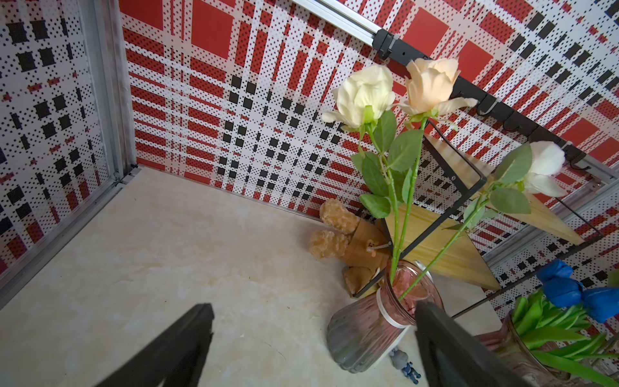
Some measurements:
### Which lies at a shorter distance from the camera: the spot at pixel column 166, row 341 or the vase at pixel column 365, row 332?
The spot at pixel column 166, row 341

